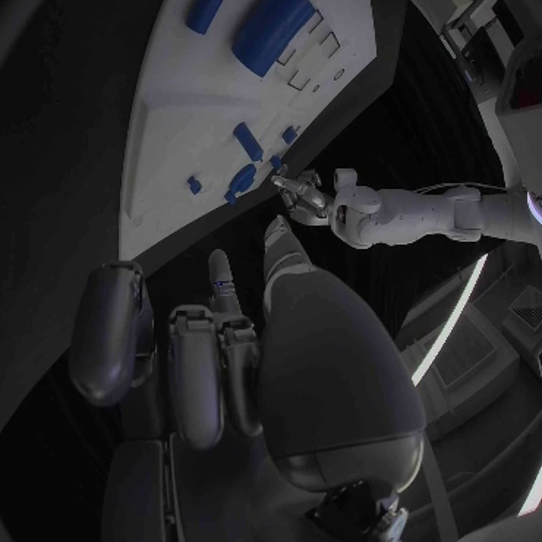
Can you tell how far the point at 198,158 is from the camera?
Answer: 19.3cm
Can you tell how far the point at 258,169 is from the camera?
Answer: 40.6cm
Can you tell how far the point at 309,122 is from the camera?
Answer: 37.1cm
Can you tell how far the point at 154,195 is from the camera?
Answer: 17.7cm
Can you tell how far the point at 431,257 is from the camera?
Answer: 106.6cm
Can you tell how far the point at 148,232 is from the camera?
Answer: 24.7cm
